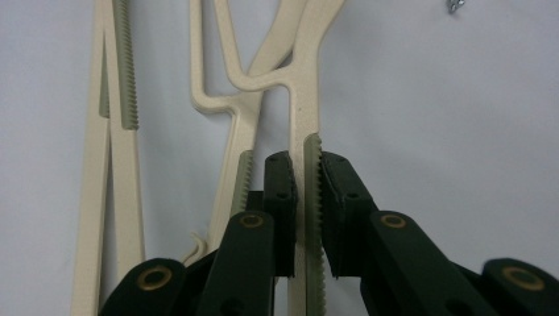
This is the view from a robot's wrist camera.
Operator: Could you estimate how far the surface at column 492, row 70 is from the camera? Measure in centimetres. No need to be exact. Don't use digits.
Robot: fourteen centimetres
Operator: Could you estimate how far the surface at column 402, row 163 is from the camera? Measure in centimetres. No need to be exact. Don't use digits.
Robot: thirteen centimetres
Operator: Could you estimate how far the surface at column 181, row 163 is from the camera? Measure in centimetres. No need to be exact. Don't use digits.
Robot: fourteen centimetres
